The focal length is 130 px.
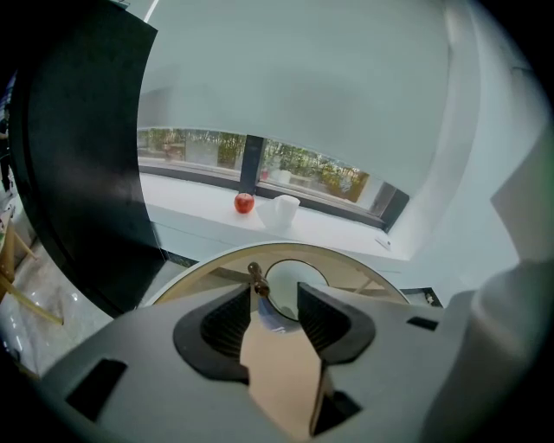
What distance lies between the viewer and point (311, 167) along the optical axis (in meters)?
0.729

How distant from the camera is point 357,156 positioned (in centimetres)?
45.9

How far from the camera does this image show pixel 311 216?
63.4 centimetres

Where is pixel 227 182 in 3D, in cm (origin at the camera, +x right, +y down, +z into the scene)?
(-26.2, -20.8, 64.8)

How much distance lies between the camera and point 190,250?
0.521 m

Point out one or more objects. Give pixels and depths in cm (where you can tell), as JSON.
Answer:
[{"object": "red apple", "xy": [244, 203], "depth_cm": 48.4}, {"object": "black panel", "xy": [79, 174]}, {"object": "white container", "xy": [285, 210], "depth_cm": 48.6}, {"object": "spoon", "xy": [257, 281]}, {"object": "cup", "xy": [299, 276]}]

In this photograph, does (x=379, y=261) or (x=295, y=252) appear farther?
(x=379, y=261)

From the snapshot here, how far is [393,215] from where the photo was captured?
2.218 ft

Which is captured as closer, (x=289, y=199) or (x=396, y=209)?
(x=289, y=199)

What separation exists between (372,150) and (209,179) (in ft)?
2.623

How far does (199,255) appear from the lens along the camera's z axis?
0.531m

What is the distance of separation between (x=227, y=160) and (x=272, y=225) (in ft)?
1.741

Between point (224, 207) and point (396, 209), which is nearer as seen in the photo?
point (224, 207)

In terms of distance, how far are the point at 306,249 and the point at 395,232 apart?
74.1 centimetres

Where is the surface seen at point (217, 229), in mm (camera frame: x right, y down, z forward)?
(-213, 29, 445)

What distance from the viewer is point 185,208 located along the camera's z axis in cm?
44.0

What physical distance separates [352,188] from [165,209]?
101.5 centimetres

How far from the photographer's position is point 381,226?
743mm
